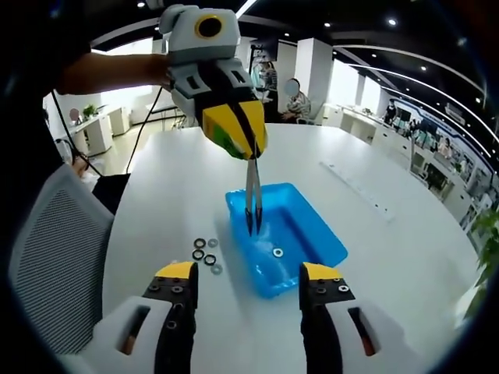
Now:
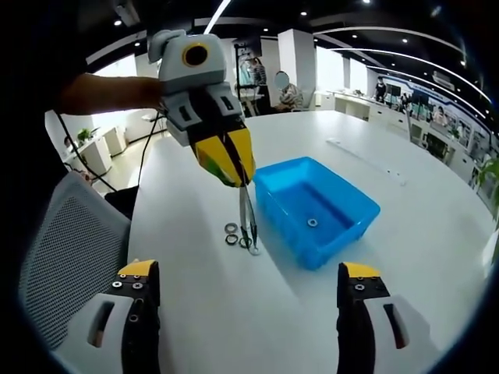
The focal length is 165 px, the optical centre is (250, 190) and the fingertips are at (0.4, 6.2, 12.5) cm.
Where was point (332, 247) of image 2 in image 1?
[291, 283]
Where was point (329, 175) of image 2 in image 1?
[305, 207]
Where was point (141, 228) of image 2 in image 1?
[122, 229]
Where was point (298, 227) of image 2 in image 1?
[262, 255]
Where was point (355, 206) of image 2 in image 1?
[324, 244]
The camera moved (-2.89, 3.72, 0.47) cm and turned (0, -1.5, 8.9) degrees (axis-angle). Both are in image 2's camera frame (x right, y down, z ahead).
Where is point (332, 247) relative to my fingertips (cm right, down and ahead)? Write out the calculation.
In image 1: (291, 283)
Lens distortion: too large to triangulate
Depth by eye ≈ 13.8 cm
Right of the camera ≈ 7.9 cm
Down from the camera ≈ 5.5 cm
Offset = (right, down, depth) − fingertips = (7.9, 5.5, 13.8) − (0.4, 6.2, 12.5) = (7.5, -0.7, 1.3) cm
Between the fingers? no
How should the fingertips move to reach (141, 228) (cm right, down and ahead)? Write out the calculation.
In image 1: (122, 229)
Lens distortion: too large to triangulate
Depth by eye ≈ 23.8 cm
Right of the camera ≈ -19.1 cm
Down from the camera ≈ 6.7 cm
Offset = (right, down, depth) − fingertips = (-19.1, 6.7, 23.8) − (0.4, 6.2, 12.5) = (-19.5, 0.5, 11.3) cm
Between the fingers? no
